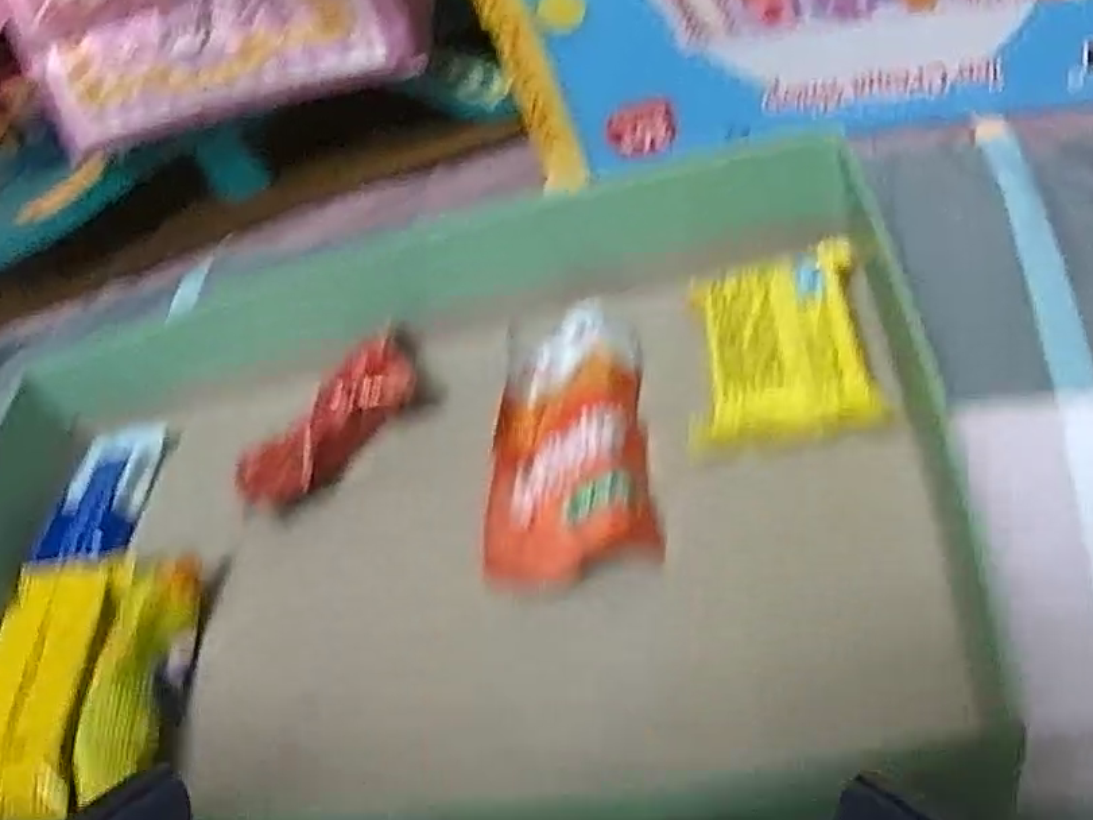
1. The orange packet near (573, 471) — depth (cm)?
Roughly 32.6cm from the viewpoint.
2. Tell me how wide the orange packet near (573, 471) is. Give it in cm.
Maybe 5.3cm.
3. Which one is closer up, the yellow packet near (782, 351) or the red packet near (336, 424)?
The closer one is the yellow packet.
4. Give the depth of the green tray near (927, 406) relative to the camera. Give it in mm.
That's 254mm.
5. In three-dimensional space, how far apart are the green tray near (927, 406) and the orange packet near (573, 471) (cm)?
About 11.8cm apart.
